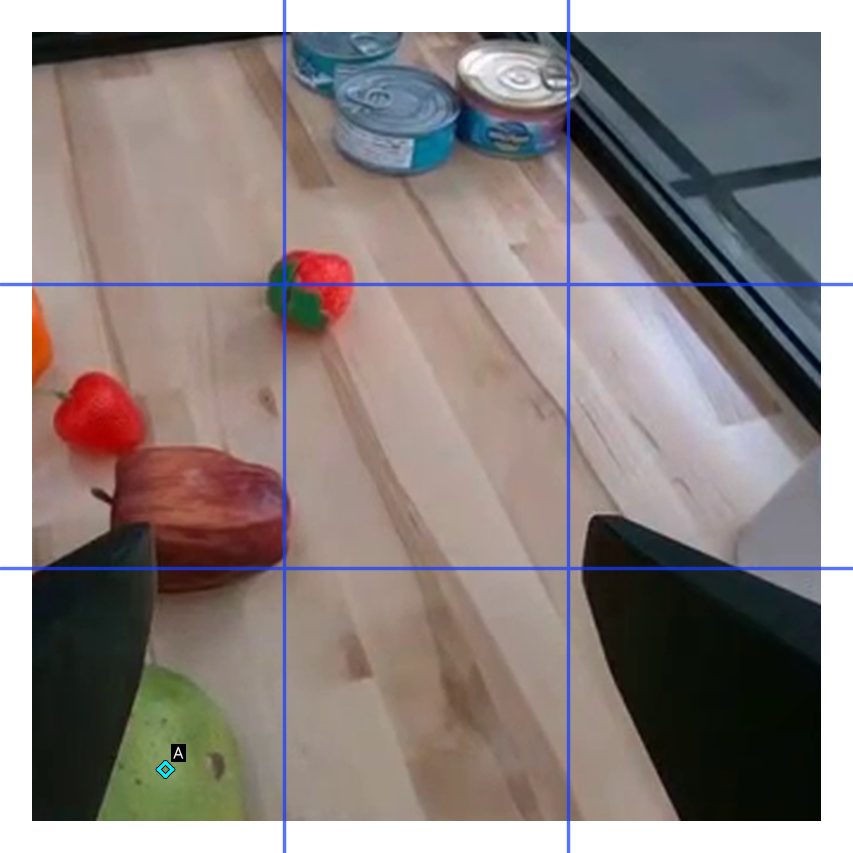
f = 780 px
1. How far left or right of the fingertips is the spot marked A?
left 2.3 in
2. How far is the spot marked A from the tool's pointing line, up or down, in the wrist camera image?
down 5.0 in
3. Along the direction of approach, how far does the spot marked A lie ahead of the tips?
3.6 in
